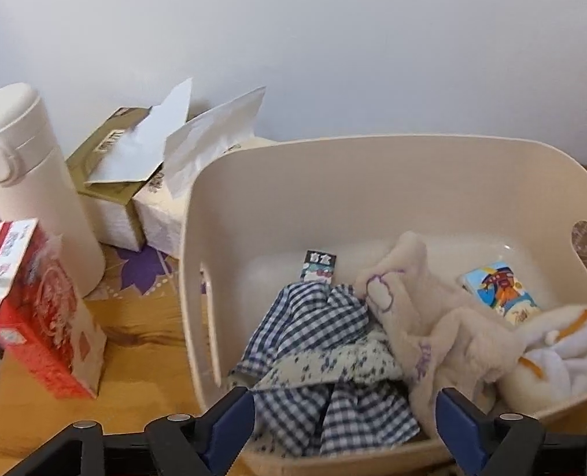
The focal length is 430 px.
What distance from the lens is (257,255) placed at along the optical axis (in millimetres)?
323

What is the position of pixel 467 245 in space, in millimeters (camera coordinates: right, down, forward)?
(143, 4, 336)

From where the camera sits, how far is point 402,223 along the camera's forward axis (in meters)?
0.330

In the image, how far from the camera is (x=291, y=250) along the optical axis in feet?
1.080

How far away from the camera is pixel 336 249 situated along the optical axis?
33.5cm

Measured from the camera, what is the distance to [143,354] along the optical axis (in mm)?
292

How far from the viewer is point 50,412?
0.258 m

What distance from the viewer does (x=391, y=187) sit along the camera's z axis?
12.16 inches

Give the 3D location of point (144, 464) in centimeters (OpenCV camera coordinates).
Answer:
(-3.8, 5.2, 8.9)

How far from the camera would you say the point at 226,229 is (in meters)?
0.303

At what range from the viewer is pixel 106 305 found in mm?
323

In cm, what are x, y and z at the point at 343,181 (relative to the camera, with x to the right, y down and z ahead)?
(3.5, -4.0, 30.1)
